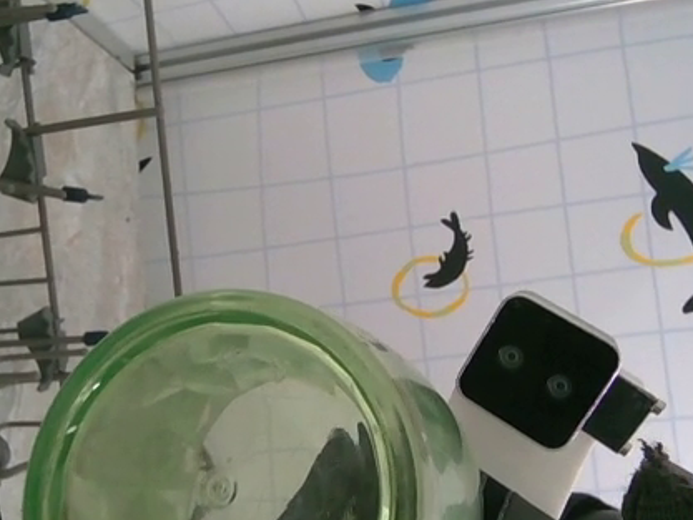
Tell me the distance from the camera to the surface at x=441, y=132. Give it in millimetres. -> roughly 722 millimeters
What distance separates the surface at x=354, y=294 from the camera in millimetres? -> roughly 719 millimeters
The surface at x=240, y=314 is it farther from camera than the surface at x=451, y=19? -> no
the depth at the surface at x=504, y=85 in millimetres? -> roughly 716 millimeters
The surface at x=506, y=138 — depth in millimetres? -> roughly 711 millimeters
